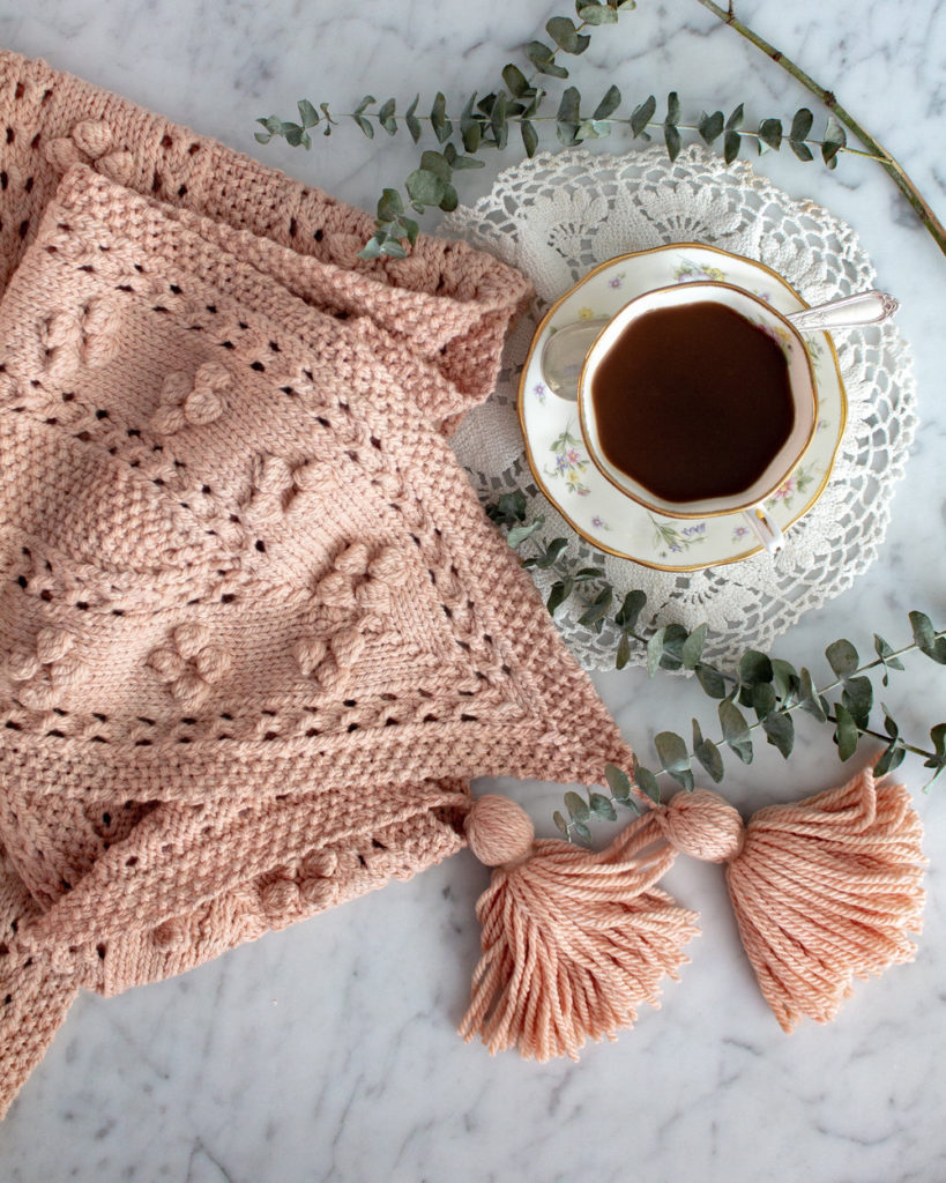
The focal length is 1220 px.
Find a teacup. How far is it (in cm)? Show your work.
Position in the image: (699, 402)
Edges: (635, 298), (782, 542)
Size in pixels = √((782 - 635)² + (542 - 298)²) = 285 px
Physical size ≈ 11.5 cm
Depth = focal length · physical size / size in pixels = 1220 · 11.5 / 285 = 49.2 cm
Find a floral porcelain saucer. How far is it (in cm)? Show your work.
Position in the image: (589, 483)
Edges: (646, 565), (691, 244)
Size in pixels = √((691 - 646)² + (565 - 244)²) = 324 px
Physical size ≈ 13.7 cm
Depth = focal length · physical size / size in pixels = 1220 · 13.7 / 324 = 51.6 cm
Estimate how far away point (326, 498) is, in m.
0.514
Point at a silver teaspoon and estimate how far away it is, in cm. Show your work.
Position in the image: (810, 318)
Edges: (544, 361), (899, 304)
Size in pixels = √((899 - 544)² + (361 - 304)²) = 360 px
Physical size ≈ 15.0 cm
Depth = focal length · physical size / size in pixels = 1220 · 15.0 / 360 = 50.8 cm
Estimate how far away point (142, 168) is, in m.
0.530
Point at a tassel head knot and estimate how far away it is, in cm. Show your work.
Position in the image: (702, 826)
Edges: (661, 809), (742, 845)
Size in pixels = √((742 - 661)² + (845 - 809)²) = 89 px
Physical size ≈ 3.8 cm
Depth = focal length · physical size / size in pixels = 1220 · 3.8 / 89 = 52.1 cm
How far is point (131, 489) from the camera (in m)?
0.506
